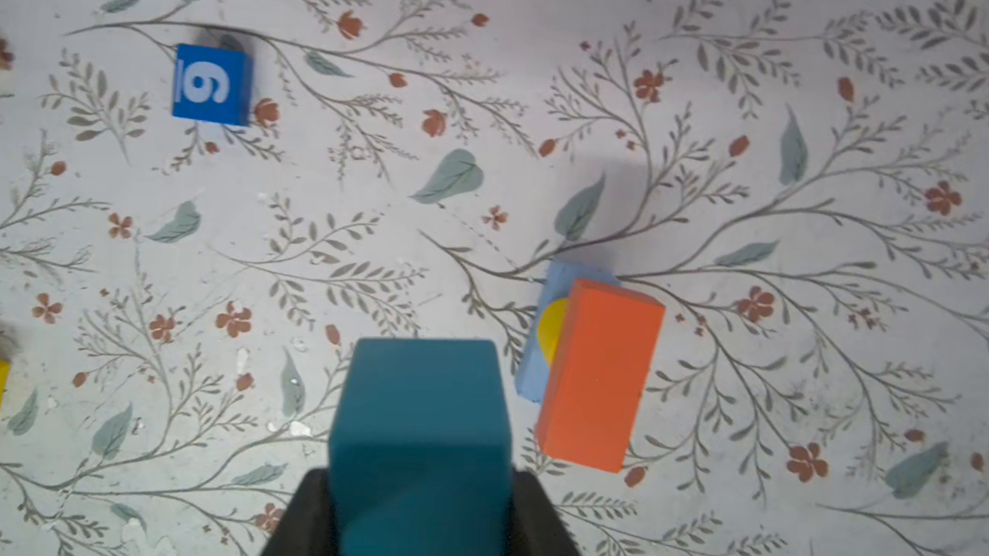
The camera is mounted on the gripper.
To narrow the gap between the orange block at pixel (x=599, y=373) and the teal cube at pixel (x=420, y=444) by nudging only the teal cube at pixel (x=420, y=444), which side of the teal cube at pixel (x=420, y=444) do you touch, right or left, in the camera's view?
left
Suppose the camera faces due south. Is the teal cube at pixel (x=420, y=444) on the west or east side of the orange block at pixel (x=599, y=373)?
east
